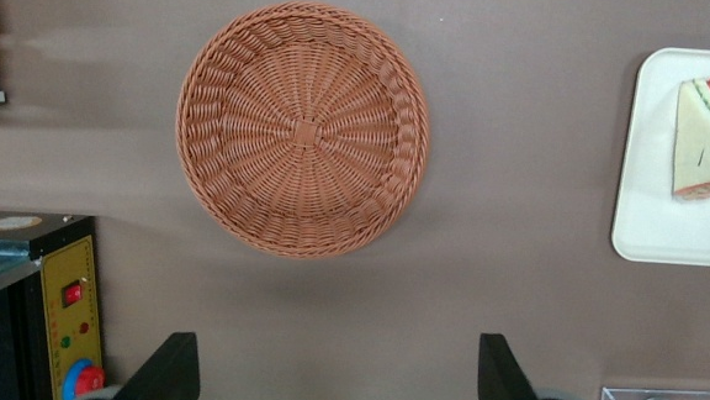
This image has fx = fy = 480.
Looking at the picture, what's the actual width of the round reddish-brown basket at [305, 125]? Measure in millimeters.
About 290 mm, judging by the image.
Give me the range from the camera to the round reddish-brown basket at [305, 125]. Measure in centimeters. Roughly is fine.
Roughly 59 cm from the viewpoint.
